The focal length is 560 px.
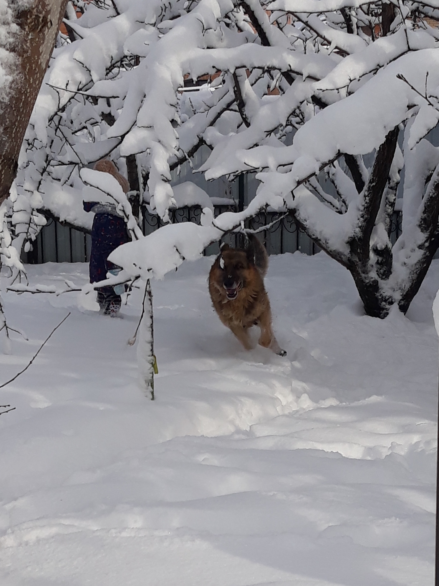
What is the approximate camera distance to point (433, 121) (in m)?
2.71

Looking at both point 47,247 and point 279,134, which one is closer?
point 279,134

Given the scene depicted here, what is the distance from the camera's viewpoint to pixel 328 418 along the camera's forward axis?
3.44 m

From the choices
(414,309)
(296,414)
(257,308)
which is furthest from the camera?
(414,309)

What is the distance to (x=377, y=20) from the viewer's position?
649 centimetres

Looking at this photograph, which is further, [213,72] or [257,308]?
[257,308]

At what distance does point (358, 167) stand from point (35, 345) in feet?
12.2

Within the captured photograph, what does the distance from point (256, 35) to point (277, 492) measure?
4.23 metres

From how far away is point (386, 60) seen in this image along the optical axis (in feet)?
11.3

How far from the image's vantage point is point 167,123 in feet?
11.0

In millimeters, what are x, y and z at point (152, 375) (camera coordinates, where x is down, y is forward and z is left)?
(492, 3318, 401)

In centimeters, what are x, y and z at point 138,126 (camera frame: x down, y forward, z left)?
(-101, 338, 49)

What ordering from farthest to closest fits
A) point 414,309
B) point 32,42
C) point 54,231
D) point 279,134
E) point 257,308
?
point 54,231 → point 279,134 → point 414,309 → point 257,308 → point 32,42

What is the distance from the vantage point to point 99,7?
6113 mm

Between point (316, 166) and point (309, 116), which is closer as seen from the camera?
point (316, 166)

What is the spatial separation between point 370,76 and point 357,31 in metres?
2.29

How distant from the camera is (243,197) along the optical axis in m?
10.9

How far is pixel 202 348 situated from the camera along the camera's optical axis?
4.84 metres

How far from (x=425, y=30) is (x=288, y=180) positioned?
2804 mm

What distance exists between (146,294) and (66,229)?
777 cm

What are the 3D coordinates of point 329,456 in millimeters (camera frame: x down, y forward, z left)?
(779, 2664, -526)

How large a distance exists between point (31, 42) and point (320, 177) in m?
9.58

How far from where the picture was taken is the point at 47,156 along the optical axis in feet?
18.9
